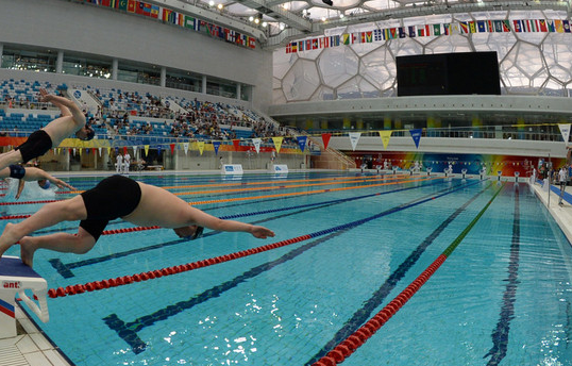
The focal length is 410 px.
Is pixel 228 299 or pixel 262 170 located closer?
pixel 228 299

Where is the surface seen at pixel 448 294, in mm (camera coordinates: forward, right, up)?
(3851, 1381, -954)

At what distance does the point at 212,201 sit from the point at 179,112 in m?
18.5

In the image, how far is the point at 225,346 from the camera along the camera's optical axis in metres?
2.55

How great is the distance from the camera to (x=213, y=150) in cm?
2297

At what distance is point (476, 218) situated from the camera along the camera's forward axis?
881cm

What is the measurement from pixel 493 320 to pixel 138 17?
28.3 metres

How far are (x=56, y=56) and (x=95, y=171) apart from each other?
10.6m

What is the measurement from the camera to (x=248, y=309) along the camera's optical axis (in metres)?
3.18

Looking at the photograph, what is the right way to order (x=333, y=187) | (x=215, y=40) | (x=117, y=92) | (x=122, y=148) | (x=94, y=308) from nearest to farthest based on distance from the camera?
1. (x=94, y=308)
2. (x=333, y=187)
3. (x=122, y=148)
4. (x=117, y=92)
5. (x=215, y=40)

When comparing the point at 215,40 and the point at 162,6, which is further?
the point at 215,40

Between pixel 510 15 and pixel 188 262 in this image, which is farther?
pixel 510 15

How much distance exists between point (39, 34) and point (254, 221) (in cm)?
2280

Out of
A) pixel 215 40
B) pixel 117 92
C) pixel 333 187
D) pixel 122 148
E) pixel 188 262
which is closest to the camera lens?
pixel 188 262

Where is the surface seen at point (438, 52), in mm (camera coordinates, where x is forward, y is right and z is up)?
(34937, 12243, 10690)

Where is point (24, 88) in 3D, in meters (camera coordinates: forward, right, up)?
(20.84, -14.30, 5.14)

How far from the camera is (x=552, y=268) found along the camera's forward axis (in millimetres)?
4962

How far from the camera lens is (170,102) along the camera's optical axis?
27294mm

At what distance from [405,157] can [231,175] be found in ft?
59.3

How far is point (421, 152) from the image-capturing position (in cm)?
3275

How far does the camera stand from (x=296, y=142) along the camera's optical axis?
30692 mm

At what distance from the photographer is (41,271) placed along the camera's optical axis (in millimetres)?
3736

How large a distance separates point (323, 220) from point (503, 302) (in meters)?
4.05
